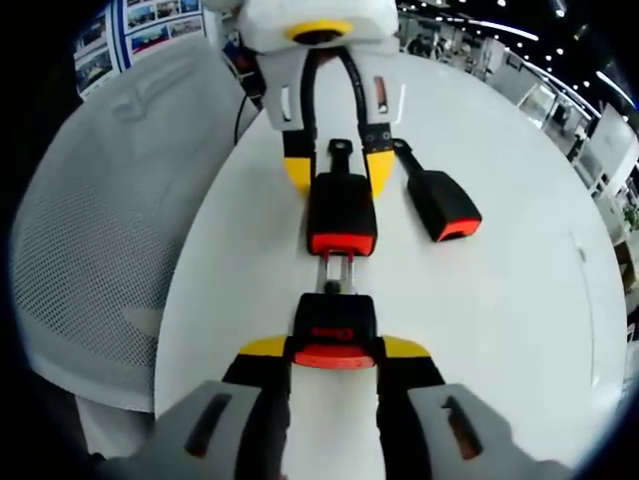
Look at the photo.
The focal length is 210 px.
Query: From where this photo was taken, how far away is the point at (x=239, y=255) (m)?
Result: 0.160 m
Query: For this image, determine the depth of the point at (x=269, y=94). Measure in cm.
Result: 11.4 cm
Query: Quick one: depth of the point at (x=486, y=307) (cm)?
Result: 13.6 cm
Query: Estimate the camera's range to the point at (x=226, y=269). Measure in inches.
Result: 6.1 in
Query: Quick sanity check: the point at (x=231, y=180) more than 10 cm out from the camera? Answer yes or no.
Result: Yes
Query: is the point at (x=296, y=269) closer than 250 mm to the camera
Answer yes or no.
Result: Yes
